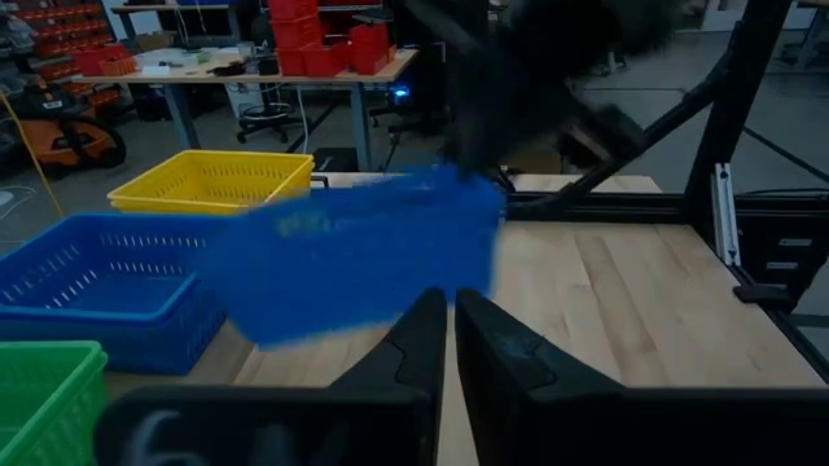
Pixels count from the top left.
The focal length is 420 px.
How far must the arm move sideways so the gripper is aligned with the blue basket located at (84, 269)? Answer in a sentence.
With respect to the gripper tips, the lateral displacement of the blue basket located at (84, 269) is 28.5cm to the left.

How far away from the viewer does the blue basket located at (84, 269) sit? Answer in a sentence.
The distance between the lens and the blue basket located at (84, 269) is 34.1cm.

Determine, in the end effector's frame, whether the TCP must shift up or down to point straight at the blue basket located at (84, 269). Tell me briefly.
Move the gripper down.

